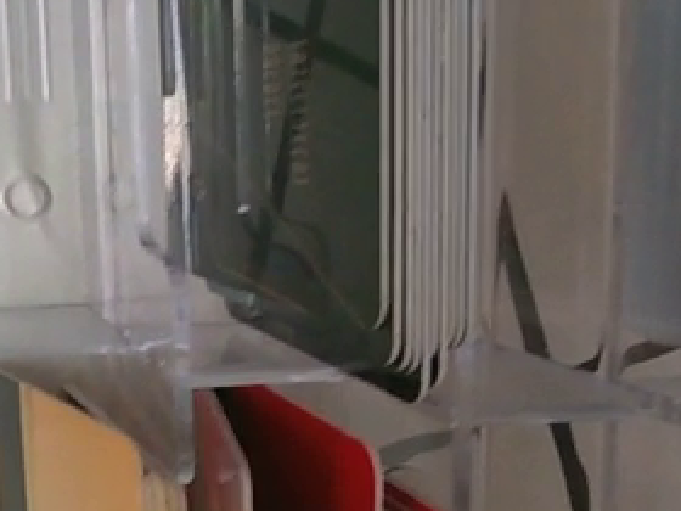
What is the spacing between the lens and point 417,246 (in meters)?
0.085

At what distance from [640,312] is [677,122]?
0.035m

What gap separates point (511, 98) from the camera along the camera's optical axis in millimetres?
171

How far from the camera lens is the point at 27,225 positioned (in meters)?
0.148

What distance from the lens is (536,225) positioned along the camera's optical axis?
17.6 centimetres

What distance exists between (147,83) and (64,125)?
0.048 ft

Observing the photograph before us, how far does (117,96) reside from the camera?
0.490 feet

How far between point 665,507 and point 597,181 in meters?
0.065

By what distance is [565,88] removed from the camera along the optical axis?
174mm

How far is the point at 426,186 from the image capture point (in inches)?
3.33

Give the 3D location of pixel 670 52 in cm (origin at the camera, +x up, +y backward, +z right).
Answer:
(3.6, -17.9, 5.7)

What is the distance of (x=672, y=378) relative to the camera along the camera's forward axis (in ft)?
0.615

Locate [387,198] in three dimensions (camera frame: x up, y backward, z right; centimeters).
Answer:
(0.5, -8.6, 0.4)

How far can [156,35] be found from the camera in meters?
0.149

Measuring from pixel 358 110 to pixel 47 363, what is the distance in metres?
0.075

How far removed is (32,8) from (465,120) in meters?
0.088

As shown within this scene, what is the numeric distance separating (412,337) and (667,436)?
4.67 inches

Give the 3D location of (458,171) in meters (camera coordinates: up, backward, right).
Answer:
(0.007, -0.086, 0.010)
